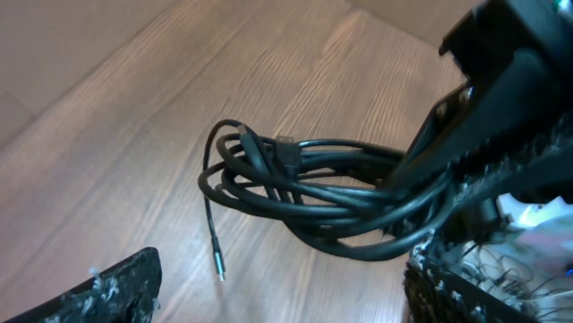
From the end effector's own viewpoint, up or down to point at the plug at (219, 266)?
Down
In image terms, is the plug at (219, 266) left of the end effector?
Yes
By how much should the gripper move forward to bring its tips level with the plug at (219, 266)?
280 millimeters
